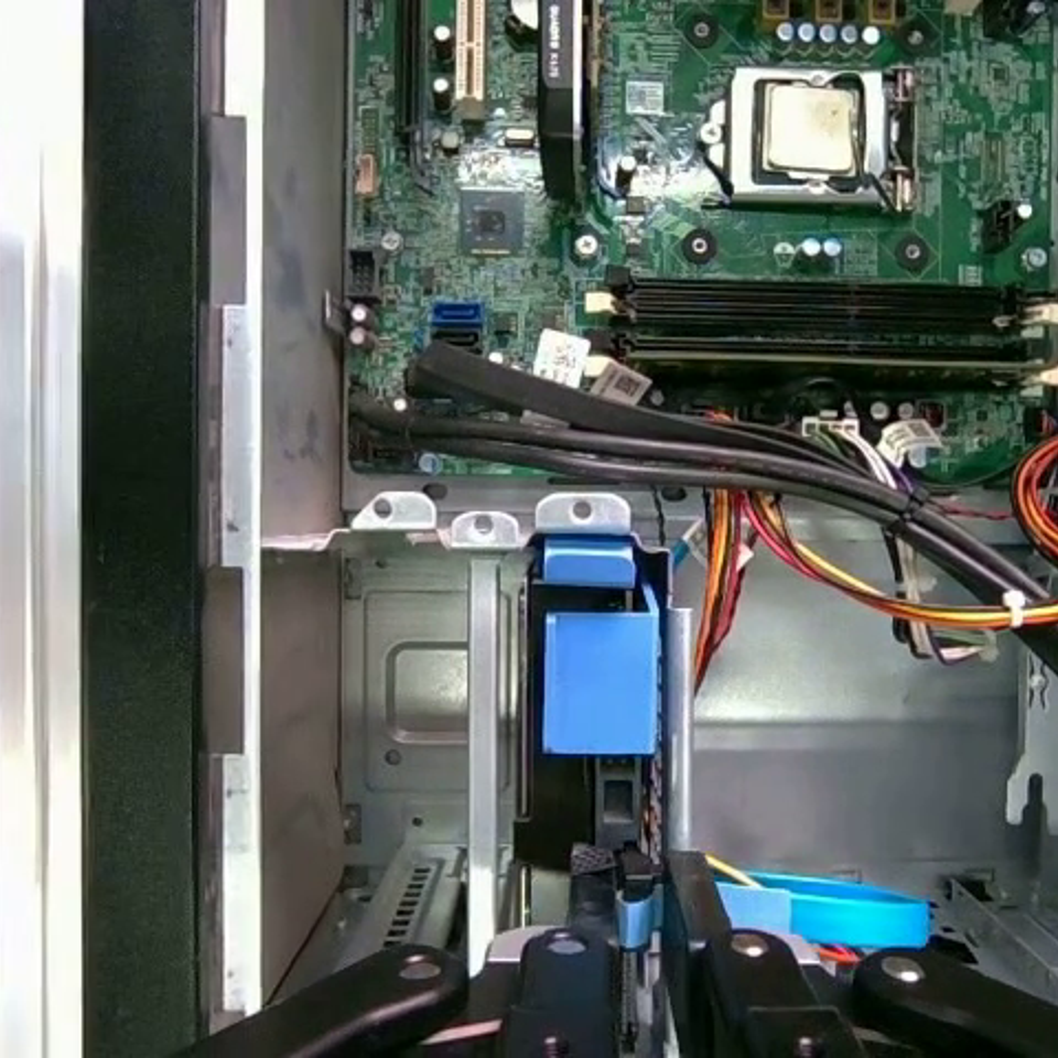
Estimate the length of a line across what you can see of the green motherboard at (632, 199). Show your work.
Physical span ~ 24.4 cm
Edge pixels: (349, 199), (1048, 199)
Apparent span = 1048 - 349 = 699 px
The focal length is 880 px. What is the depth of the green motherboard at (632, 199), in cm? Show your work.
Depth = focal length * physical span / apparent span = 880 * 24.4 / 699 = 30.7 cm
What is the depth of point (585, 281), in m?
0.30
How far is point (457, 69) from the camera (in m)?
0.28
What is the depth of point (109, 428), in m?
0.14
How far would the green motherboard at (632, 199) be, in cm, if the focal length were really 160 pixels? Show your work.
Depth = focal length * physical span / apparent span = 160 * 24.4 / 699 = 5.6 cm
